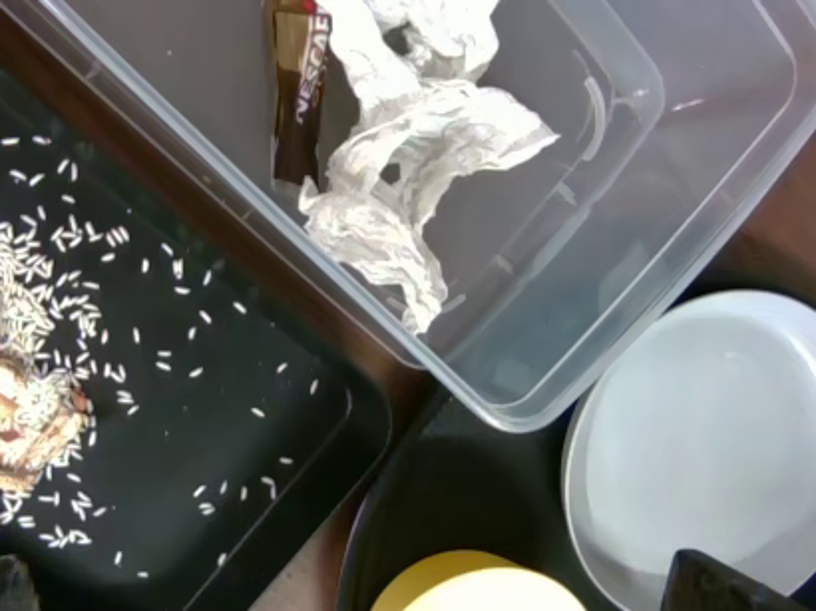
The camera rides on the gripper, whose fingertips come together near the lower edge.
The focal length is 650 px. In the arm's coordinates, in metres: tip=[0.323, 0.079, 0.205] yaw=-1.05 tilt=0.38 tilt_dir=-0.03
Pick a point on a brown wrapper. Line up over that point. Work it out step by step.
Brown wrapper: at (295, 122)
Where the gripper would land: (261, 371)
Offset right in the image ≈ 0.012 m
Offset up in the image ≈ 0.105 m
Image right, in the arm's axes = (cos(yaw), sin(yaw)) = (cos(-1.05), sin(-1.05)) = (0.498, -0.867)
Image up, in the arm's axes = (-sin(yaw), cos(yaw)) = (0.867, 0.498)
Move = offset right × image right + offset up × image up = 0.012 × (0.498, -0.867) + 0.105 × (0.867, 0.498) = (0.097, 0.042) m
Target = tip + move = (0.323, 0.079) + (0.097, 0.042) = (0.420, 0.121) m
Length of the move = √(0.097² + 0.042²) = 0.106 m
Lined up before the move (within 0.02 m)? 0.106 ≥ 0.02, so no
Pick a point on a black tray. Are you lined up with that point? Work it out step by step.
Black tray: at (470, 476)
Where the gripper would land: (261, 371)
Offset right in the image ≈ 0.106 m
Offset up in the image ≈ -0.058 m
Image right, in the arm's axes = (cos(yaw), sin(yaw)) = (cos(-1.05), sin(-1.05)) = (0.498, -0.867)
Image up, in the arm's axes = (-sin(yaw), cos(yaw)) = (0.867, 0.498)
Move = offset right × image right + offset up × image up = 0.106 × (0.498, -0.867) + (-0.058) × (0.867, 0.498) = (0.003, -0.121) m
Target = tip + move = (0.323, 0.079) + (0.003, -0.121) = (0.326, -0.042) m
Length of the move = √(0.003² + (-0.121)²) = 0.121 m
Lined up (within 0.02 m)? 0.121 ≥ 0.02, so no
